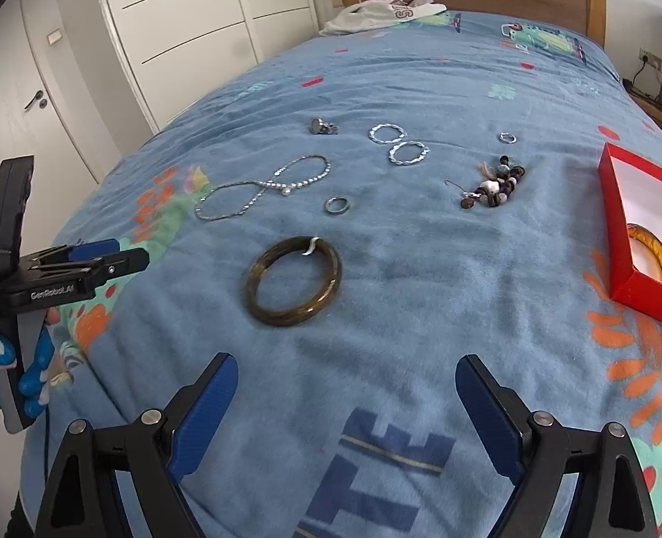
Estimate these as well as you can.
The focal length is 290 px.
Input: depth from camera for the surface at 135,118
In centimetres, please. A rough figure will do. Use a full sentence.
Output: The distance from the camera to the surface at 135,118 is 95 centimetres.
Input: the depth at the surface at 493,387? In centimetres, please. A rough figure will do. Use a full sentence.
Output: The surface at 493,387 sits 8 centimetres from the camera.
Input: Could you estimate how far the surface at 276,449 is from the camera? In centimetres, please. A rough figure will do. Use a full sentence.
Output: The surface at 276,449 is at a depth of 15 centimetres.
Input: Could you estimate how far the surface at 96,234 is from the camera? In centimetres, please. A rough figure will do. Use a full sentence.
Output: Judging by eye, the surface at 96,234 is 37 centimetres from the camera.
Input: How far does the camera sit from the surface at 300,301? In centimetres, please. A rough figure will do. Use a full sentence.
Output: From the viewpoint of this photo, the surface at 300,301 is 20 centimetres away.
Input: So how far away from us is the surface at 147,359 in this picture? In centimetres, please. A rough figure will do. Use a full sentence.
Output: From the viewpoint of this photo, the surface at 147,359 is 20 centimetres away.
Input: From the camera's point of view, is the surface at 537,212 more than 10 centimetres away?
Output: Yes
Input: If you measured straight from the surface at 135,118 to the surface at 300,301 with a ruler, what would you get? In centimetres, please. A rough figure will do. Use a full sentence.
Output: The real-world distance between the surface at 135,118 and the surface at 300,301 is approximately 131 centimetres.
